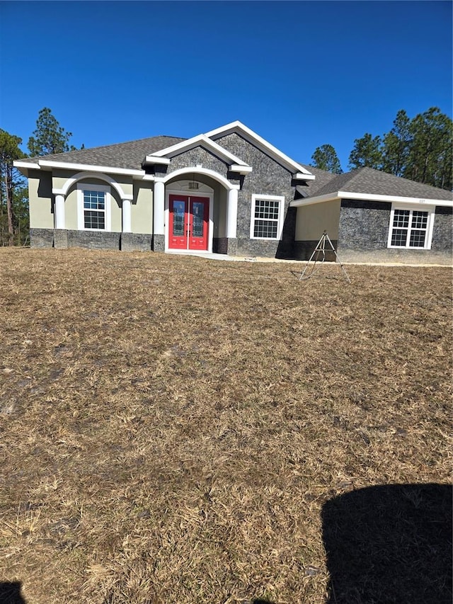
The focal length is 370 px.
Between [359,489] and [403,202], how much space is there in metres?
14.8

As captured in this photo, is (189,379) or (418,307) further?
(418,307)

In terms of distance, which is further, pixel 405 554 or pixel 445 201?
pixel 445 201

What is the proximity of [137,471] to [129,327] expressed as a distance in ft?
8.77

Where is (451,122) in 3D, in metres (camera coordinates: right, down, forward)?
(18.51, -14.80, 30.75)

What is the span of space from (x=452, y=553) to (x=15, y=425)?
3494 mm

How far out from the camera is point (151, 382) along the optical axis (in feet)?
13.3

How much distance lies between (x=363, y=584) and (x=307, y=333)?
358 cm

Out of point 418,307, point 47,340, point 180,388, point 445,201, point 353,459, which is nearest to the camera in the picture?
point 353,459

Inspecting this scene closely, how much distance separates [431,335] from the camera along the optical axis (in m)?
5.65

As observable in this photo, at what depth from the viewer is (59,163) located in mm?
13922

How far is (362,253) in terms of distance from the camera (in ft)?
49.1

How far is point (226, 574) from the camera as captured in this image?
2180 millimetres

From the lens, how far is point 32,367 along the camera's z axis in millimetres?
4207

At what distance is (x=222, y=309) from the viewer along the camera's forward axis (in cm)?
631

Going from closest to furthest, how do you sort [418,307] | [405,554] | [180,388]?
[405,554] < [180,388] < [418,307]

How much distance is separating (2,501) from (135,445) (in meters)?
0.98

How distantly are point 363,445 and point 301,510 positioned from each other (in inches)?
38.2

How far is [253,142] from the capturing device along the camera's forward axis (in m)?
16.8

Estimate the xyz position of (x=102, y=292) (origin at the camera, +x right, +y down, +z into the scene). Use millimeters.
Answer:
(-2167, -161, 6551)

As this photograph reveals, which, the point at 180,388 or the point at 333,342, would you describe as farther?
the point at 333,342

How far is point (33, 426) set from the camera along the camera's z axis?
3.33 m

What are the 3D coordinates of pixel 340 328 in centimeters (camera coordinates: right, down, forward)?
(176, 41, 576)
